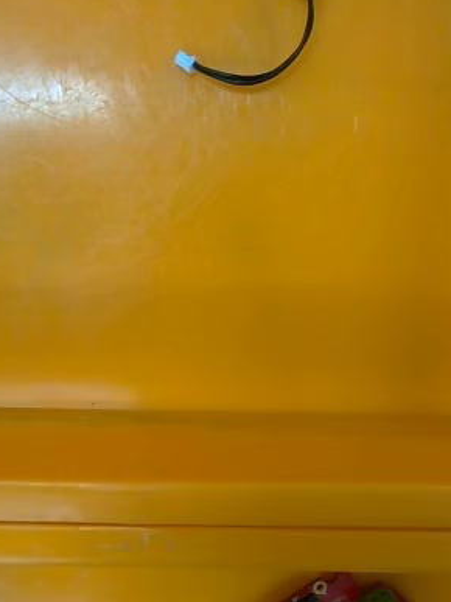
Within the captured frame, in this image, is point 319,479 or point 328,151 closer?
point 319,479

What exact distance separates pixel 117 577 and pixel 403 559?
130mm

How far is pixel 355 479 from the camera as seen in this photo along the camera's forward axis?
204mm

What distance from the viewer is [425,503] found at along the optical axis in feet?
0.66

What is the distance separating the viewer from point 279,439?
0.778ft

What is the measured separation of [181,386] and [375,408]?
8.4cm

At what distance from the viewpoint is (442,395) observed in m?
0.27

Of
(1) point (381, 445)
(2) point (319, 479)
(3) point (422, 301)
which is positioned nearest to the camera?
(2) point (319, 479)

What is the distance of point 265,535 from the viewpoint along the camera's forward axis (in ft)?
0.65

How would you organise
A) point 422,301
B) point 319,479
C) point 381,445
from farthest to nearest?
point 422,301
point 381,445
point 319,479

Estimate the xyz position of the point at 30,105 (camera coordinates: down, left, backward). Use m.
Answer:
(-0.076, 0.076, -0.239)

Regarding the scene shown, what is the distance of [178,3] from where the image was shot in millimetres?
240

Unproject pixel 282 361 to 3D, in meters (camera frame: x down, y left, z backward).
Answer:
(0.026, -0.024, -0.258)

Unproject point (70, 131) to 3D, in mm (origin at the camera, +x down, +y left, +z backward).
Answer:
(-66, 61, -242)

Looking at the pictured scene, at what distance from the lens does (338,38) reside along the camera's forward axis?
0.808ft

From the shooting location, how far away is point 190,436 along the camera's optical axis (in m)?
0.23

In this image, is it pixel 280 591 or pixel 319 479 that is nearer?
pixel 319 479

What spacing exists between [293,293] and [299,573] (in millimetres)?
126

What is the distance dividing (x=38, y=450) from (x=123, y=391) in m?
0.05

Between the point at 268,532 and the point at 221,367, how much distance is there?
0.08 m

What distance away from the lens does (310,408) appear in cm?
26.1

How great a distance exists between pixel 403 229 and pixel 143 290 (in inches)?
4.27
